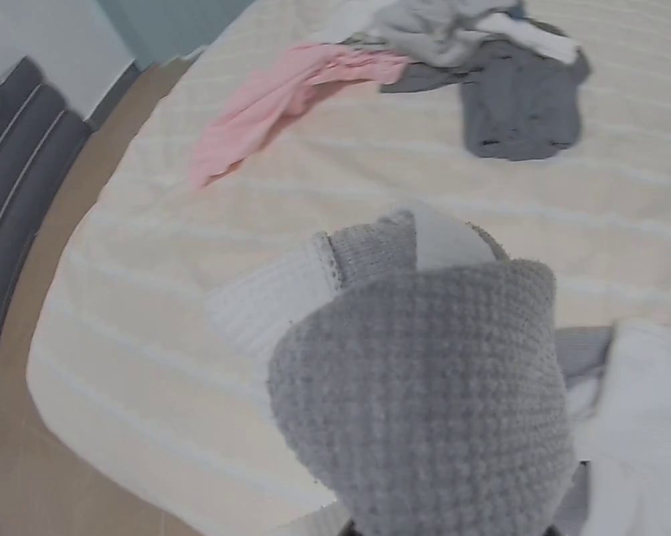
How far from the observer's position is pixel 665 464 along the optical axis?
162 mm

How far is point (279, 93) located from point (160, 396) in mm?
391

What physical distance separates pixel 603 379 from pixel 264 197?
41.5 cm

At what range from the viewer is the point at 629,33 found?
0.397m

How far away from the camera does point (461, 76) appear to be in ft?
1.416

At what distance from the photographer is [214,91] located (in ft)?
2.022

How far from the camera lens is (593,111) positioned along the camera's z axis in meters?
0.347

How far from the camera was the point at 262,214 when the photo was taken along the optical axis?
1.409 feet

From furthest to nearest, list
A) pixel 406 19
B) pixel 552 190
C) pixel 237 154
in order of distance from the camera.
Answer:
pixel 237 154 → pixel 406 19 → pixel 552 190

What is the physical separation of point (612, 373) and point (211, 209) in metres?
0.484

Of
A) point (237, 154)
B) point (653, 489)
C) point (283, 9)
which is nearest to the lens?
point (653, 489)

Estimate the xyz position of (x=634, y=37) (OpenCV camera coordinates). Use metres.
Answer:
(0.490, -0.430, 0.389)

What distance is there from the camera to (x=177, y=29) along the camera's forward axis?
1617 millimetres

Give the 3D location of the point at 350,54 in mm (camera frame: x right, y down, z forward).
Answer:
(6, -299, 451)

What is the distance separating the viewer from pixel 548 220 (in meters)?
0.307

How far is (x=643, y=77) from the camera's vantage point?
348 millimetres

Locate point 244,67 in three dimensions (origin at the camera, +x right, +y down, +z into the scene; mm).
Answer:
(-189, -372, 621)

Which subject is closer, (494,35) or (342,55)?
(494,35)

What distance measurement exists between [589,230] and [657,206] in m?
0.099

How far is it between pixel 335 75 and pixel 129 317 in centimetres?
42.0

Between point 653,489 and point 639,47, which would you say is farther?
point 639,47

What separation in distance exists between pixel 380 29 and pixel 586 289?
41.1 centimetres

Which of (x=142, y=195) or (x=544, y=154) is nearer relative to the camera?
(x=544, y=154)
